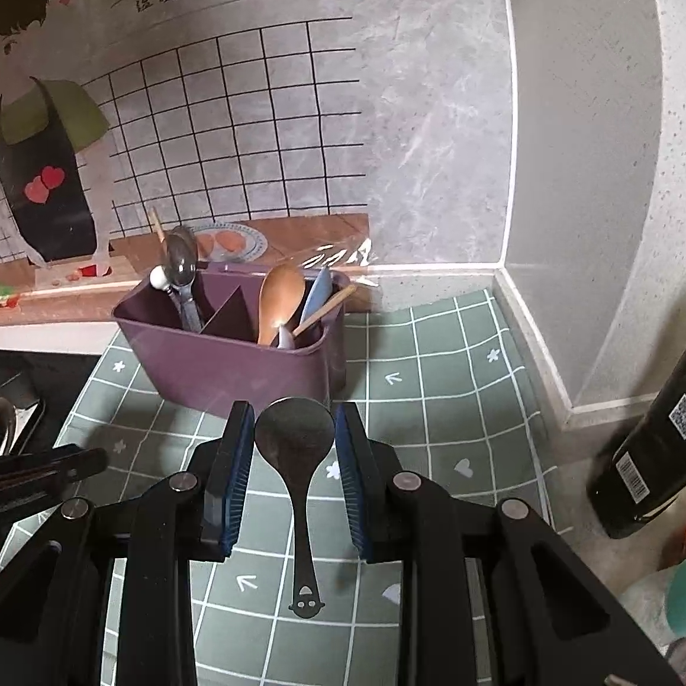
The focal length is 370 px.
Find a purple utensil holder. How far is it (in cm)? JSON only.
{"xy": [232, 373], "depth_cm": 26.2}
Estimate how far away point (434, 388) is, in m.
0.30
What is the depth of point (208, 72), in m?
0.27
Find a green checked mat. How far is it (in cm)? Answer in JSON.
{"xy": [440, 407], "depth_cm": 28.8}
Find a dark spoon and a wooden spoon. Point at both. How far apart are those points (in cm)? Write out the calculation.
Dark spoon: pixel (295, 437), depth: about 11.7 cm
Wooden spoon: pixel (279, 295), depth: about 26.1 cm
Difference across the image: about 5.8 cm
Depth difference = 26.1 - 11.7 = 14.4 cm
Total distance = sqrt(difference across the image^2 + depth difference^2) = sqrt(5.8^2 + 14.4^2) = 15.5 cm
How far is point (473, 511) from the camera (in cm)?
6.7
